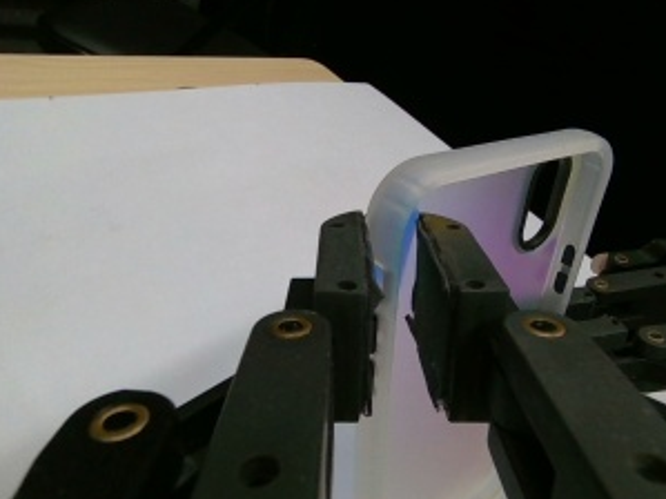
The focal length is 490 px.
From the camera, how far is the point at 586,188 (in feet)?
0.549

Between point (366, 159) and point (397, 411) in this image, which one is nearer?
point (397, 411)

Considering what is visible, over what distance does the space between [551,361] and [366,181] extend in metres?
0.410

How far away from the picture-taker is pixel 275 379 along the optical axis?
0.064m

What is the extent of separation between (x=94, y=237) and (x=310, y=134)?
249 mm

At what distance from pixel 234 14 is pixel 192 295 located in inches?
25.06

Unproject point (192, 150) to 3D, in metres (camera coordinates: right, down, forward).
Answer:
(-0.113, -0.080, 0.398)

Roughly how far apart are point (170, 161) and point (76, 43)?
654mm

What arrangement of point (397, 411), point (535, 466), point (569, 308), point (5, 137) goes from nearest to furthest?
point (535, 466) < point (397, 411) < point (569, 308) < point (5, 137)

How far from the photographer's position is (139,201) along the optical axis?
0.336 meters

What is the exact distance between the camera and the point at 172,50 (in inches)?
37.64

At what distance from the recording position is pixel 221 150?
414mm

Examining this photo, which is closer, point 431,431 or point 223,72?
point 431,431

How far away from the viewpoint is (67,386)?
0.760 feet

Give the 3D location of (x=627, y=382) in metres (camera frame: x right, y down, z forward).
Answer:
(0.038, 0.017, 0.059)

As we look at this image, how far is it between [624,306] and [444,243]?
0.439 ft

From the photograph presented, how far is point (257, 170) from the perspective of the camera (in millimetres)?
412

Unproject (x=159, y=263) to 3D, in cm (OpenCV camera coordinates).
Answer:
(-10.6, 0.9, 30.4)

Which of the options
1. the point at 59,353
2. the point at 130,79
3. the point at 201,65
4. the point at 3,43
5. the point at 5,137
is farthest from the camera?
the point at 3,43

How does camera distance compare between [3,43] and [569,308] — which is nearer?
[569,308]

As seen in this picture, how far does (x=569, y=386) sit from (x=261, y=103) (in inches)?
18.85

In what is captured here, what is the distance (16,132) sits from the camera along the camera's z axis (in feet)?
1.115

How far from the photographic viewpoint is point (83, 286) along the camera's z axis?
27.3cm
